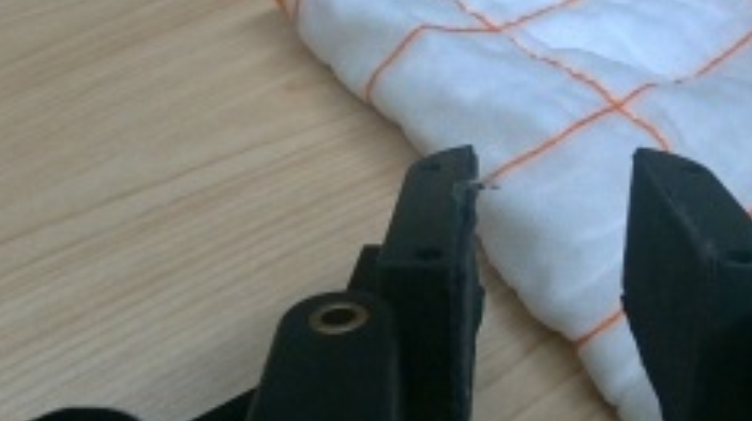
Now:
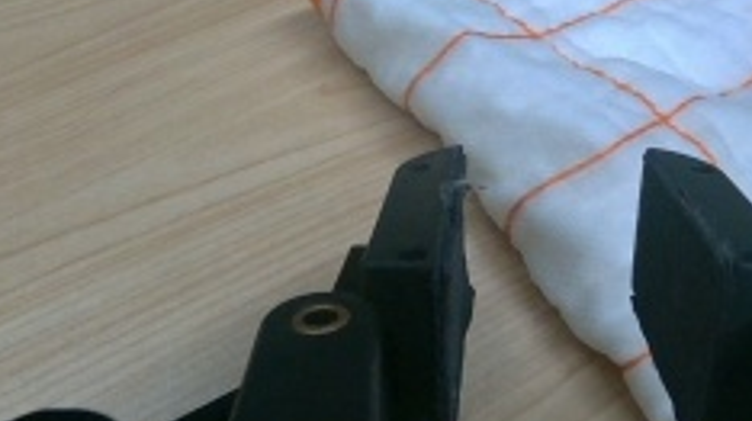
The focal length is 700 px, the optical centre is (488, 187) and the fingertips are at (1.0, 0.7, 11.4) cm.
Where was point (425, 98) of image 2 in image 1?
[386, 90]
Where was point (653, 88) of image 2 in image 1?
[608, 76]
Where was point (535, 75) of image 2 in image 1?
[491, 66]
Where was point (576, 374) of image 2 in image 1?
[533, 353]
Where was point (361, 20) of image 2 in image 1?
[323, 17]
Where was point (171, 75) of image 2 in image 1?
[141, 75]
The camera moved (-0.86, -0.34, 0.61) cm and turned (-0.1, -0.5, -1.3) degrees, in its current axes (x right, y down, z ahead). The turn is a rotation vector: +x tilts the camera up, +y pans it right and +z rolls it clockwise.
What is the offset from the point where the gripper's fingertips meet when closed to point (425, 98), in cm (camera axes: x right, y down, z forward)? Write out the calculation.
Same point in image 1: (386, 90)
Lens distortion: small
Corrected for the turn = (386, 90) rotated by (0.1, 0.5, 1.3) degrees = (394, 87)
Disparity in x = 394 - 425 = -31 px
Pixels from centre = 394 - 488 = -94 px
Depth = (focal length · move right - pixels from centre · move ahead) / disparity = (700 · (-0.86) - (-94) · 0.61) / (-31) = (-602 - (-57.34)) / (-31) = -544.66 / (-31) = 17.6 cm
Right of the camera = (x - centre x) · depth / focal length = (425 - 488) · 17.6 / 700 = -1.6 cm
Down from the camera = (y - centre y) · depth / focal length = (98 - 187) · 17.6 / 700 = -2.2 cm
Offset = (right, down, depth) - fingertips = (-1.6, -2.2, 17.6) - (1.0, 0.7, 11.4) = (-2.6, -2.9, 6.2) cm
Between the fingers? no
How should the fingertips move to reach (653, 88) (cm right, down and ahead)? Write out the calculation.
Same point in image 1: (608, 76)
Lens distortion: small
Corrected for the turn = (608, 76) rotated by (0.1, 0.5, 1.3) degrees = (617, 77)
Disparity in x = 617 - 653 = -36 px
Pixels from centre = 617 - 488 = 129 px
Depth = (focal length · move right - pixels from centre · move ahead) / disparity = (700 · (-0.86) - 129 · 0.61) / (-36) = (-602 - 78.69) / (-36) = -680.69 / (-36) = 18.9 cm
Right of the camera = (x - centre x) · depth / focal length = (653 - 488) · 18.9 / 700 = 4.5 cm
Down from the camera = (y - centre y) · depth / focal length = (88 - 187) · 18.9 / 700 = -2.7 cm
Offset = (right, down, depth) - fingertips = (4.5, -2.7, 18.9) - (1.0, 0.7, 11.4) = (3.5, -3.4, 7.5) cm
Between the fingers? no
